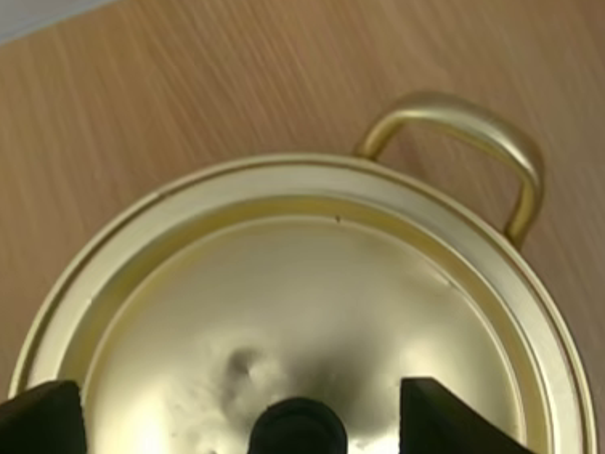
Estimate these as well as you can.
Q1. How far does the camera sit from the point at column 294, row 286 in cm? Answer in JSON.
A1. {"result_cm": 18.7}

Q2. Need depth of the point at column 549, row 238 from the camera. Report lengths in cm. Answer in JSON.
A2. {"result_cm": 24.8}

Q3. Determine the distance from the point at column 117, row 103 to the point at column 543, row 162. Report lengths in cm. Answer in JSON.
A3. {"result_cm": 17.8}

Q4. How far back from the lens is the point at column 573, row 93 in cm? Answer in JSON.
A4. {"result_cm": 25.5}

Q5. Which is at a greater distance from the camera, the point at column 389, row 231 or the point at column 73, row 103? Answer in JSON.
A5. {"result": "point at column 73, row 103"}

